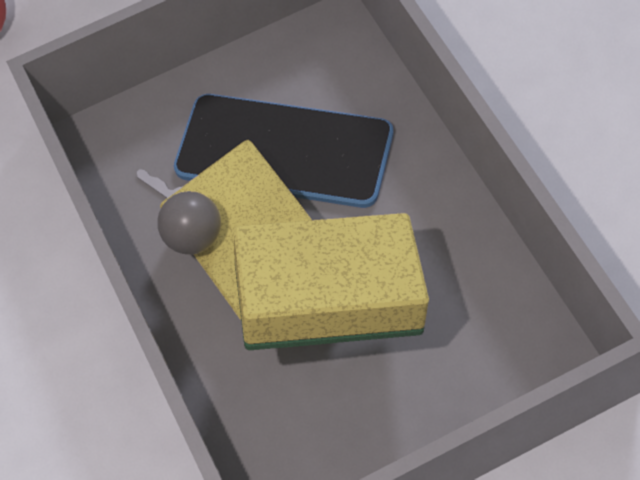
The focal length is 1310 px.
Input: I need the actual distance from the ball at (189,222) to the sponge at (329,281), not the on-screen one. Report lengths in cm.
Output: 10
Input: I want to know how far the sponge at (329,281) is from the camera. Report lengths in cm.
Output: 76
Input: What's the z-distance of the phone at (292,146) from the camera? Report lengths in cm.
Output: 90
